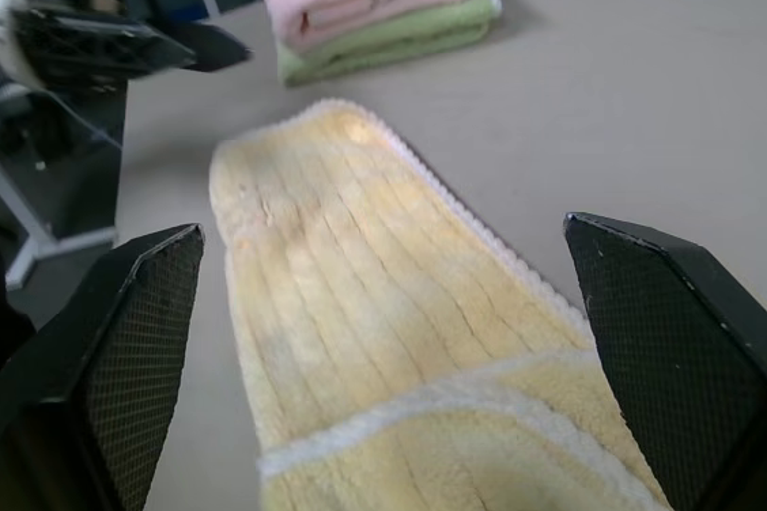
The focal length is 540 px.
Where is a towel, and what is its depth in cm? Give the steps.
Position in the image: (356, 287)
Edges: (240, 358), (567, 305)
Span in the image = √((567 - 240)² + (358 - 305)²) = 331 px
Real span ≈ 13.1 cm
Depth = focal length · real span / span in the image = 540 · 13.1 / 331 = 21.4 cm
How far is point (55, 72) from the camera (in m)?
0.280
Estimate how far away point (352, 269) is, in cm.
23.9
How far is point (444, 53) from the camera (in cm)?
42.4
